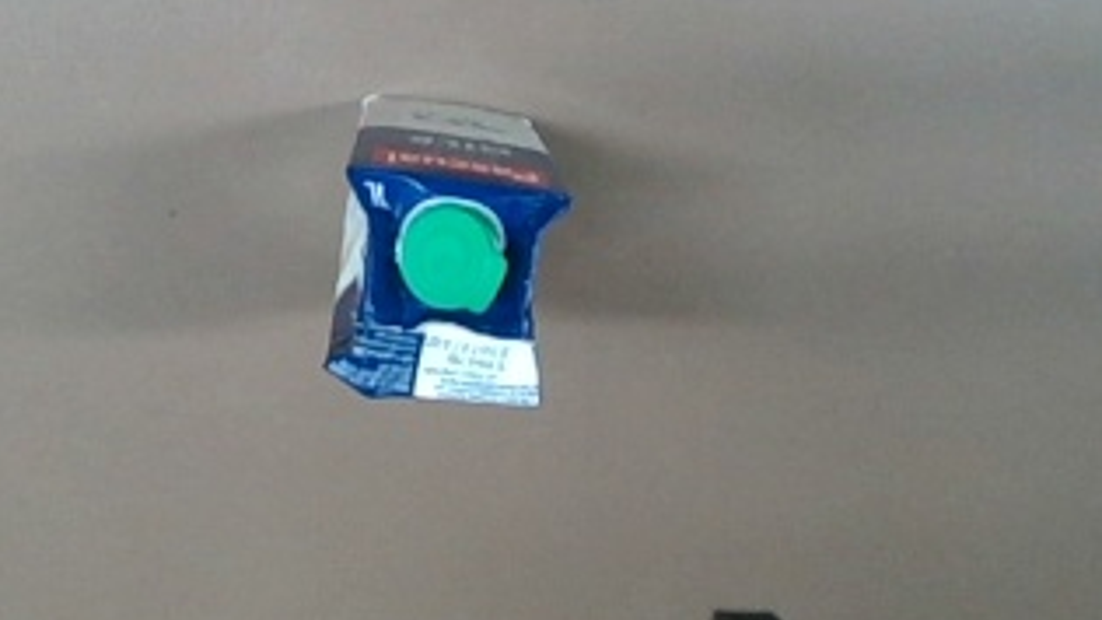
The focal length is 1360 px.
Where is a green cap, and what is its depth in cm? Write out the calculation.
Pixel: (449, 246)
Edge pixels: (451, 201), (451, 310)
Apparent size = 310 - 201 = 109 px
Actual size ≈ 3.3 cm
Distance from the camera = focal length · actual size / apparent size = 1360 · 3.3 / 109 = 41.2 cm
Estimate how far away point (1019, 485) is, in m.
0.637
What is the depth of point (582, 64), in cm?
60.7
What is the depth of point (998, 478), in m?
0.636
